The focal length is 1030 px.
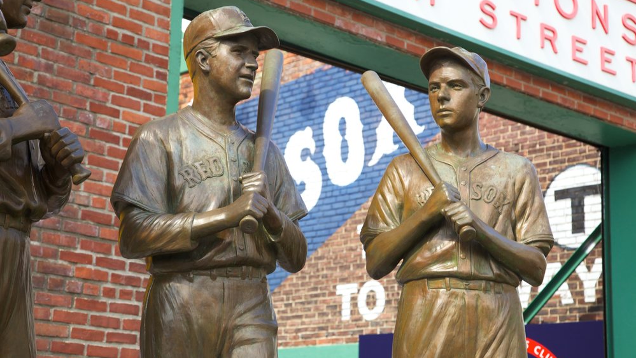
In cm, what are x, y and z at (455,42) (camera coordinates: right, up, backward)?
(106, 105, -798)

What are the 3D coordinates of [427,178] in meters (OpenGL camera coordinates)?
(0.47, 0.00, -4.41)

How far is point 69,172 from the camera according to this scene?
3560 mm

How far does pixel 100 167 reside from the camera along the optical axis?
227 inches

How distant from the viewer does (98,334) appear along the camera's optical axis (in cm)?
563

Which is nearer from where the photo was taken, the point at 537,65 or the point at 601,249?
the point at 537,65

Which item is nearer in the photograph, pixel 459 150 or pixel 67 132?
pixel 67 132

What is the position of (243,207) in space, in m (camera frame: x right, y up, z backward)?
(-0.26, -0.10, -3.56)

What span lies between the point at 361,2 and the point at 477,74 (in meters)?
2.98

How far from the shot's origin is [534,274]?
4271 millimetres

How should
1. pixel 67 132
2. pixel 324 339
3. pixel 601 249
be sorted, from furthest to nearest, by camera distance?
pixel 324 339 > pixel 601 249 > pixel 67 132

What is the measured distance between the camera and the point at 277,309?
13902mm

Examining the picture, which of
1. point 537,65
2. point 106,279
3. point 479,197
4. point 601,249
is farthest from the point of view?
point 601,249

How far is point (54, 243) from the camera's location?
5.57 meters

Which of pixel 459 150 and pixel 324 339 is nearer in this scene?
pixel 459 150

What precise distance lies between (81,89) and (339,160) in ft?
26.3

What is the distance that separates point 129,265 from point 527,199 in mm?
2404

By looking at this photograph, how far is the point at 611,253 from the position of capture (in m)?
9.54

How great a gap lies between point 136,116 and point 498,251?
103 inches

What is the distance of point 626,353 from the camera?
920 cm

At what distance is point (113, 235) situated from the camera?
18.9ft

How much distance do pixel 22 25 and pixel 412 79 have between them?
4978 mm

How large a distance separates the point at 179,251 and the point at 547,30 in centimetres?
567
